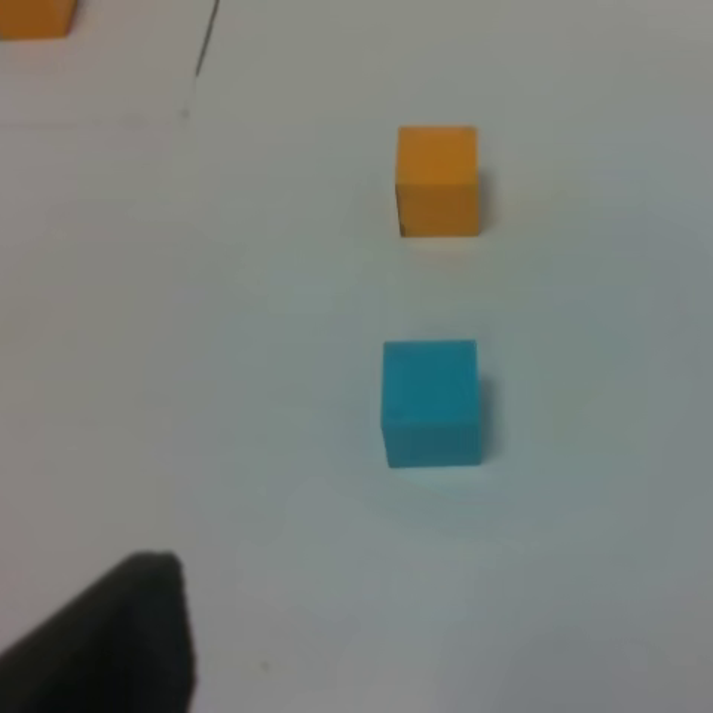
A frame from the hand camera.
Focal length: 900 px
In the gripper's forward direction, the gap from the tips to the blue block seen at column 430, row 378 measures 25 cm.
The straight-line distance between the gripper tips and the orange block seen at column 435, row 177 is 36 cm.
